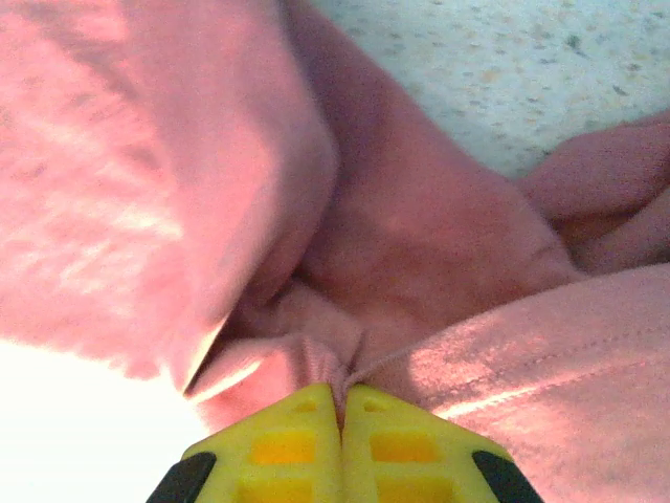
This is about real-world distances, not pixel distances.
[INFO] straight-line distance the point at (504, 257) to the point at (294, 311): 8cm.
[INFO] the point at (504, 257) depth (from camera): 14cm.
[INFO] the point at (109, 435) to the point at (240, 323) dist: 10cm.
[INFO] camera-to-point at (240, 323) distance: 15cm.
[INFO] range to the point at (139, 73): 16cm.
[INFO] distance camera to the point at (305, 323): 15cm.
